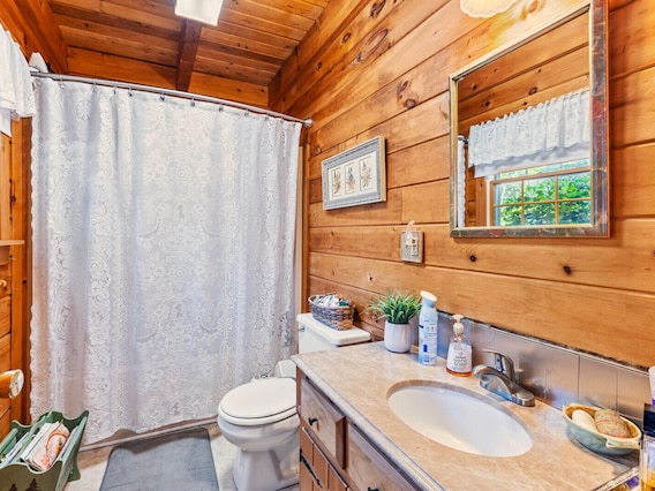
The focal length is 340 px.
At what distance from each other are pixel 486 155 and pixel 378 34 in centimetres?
90

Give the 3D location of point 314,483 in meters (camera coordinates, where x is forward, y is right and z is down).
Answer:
(1.13, -0.04, 0.79)

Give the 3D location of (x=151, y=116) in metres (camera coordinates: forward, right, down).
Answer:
(1.95, -1.01, -0.74)

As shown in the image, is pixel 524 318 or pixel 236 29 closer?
pixel 524 318

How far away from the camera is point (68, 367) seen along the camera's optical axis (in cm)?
184

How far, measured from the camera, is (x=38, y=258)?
5.70 feet

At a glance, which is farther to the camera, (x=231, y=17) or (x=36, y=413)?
(x=231, y=17)

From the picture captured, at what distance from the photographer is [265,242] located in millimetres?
2239

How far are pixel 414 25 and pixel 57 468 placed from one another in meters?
2.35

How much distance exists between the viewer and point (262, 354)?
225 cm

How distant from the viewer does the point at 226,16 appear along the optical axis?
2.08 meters

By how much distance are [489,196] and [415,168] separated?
0.37 metres

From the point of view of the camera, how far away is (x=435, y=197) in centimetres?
126

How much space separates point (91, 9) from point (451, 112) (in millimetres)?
2214

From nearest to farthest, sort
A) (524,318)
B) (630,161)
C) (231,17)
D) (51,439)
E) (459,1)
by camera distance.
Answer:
(630,161)
(524,318)
(459,1)
(51,439)
(231,17)

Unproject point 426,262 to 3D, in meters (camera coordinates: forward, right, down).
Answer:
(1.31, 0.38, 0.06)

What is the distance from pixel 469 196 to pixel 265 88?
8.00 ft

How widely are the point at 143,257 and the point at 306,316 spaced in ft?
3.23

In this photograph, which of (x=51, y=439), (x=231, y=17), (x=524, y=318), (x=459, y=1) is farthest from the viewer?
(x=231, y=17)

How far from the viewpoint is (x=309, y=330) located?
5.86 feet

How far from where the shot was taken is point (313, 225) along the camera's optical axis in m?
2.35

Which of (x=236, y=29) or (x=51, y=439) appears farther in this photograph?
(x=236, y=29)

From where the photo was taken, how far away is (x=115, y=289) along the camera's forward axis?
6.15ft
